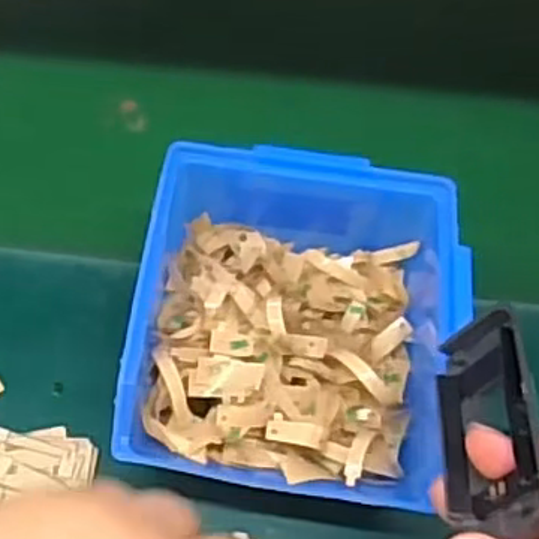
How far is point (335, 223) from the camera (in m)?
0.331
